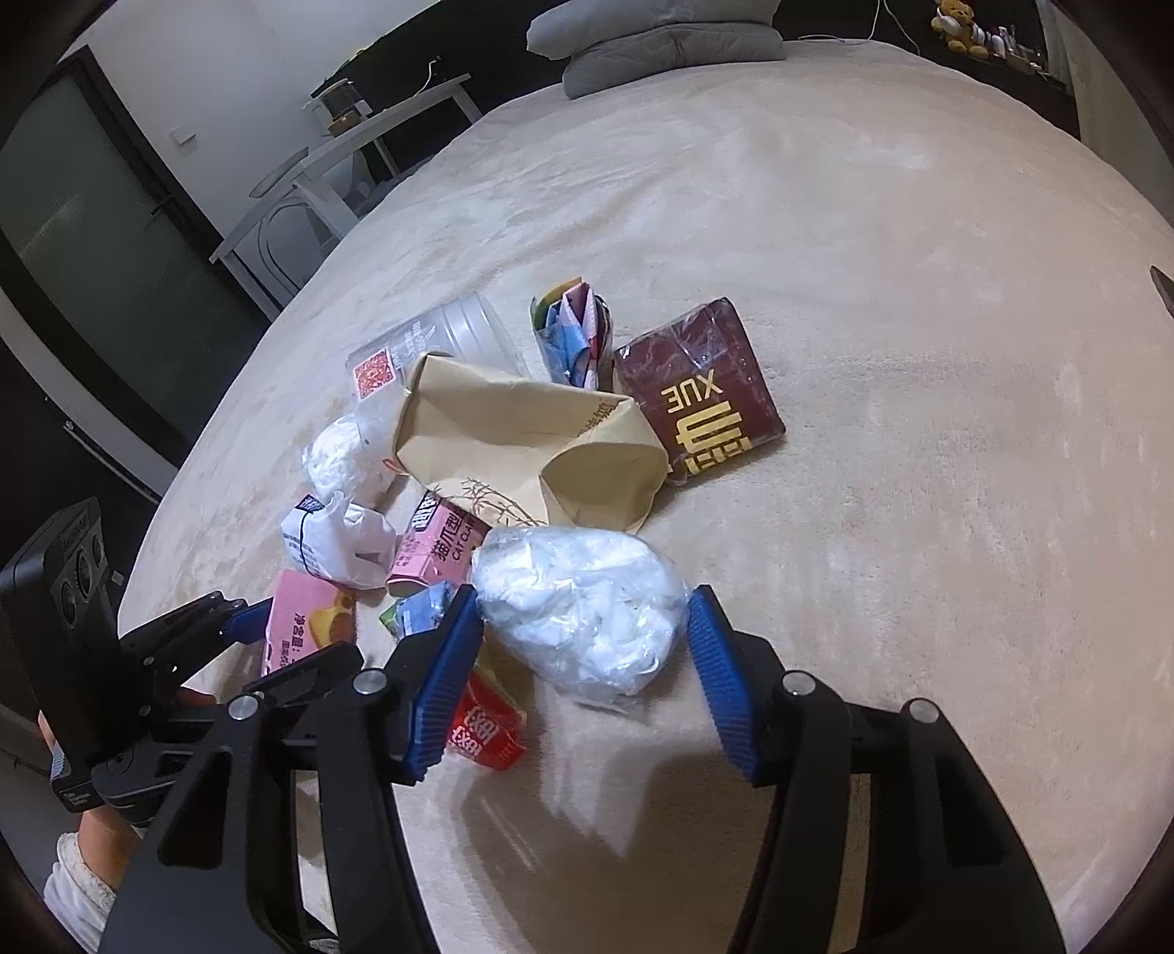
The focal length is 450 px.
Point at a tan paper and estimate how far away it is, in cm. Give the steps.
Position in the image: (519, 452)
Edge pixels: (398, 425), (661, 483)
Size in pixels = sqrt((661 - 398)^2 + (483 - 425)^2) = 269 px
True size: about 9.7 cm
Distance from the camera = focal length * true size / size in pixels = 450 * 9.7 / 269 = 16.2 cm
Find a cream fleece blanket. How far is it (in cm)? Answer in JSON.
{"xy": [955, 528], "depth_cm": 10.9}
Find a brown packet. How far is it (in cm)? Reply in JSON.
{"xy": [695, 376], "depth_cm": 15.0}
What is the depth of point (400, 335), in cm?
18.1
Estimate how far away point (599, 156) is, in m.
0.393
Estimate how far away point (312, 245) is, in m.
1.241
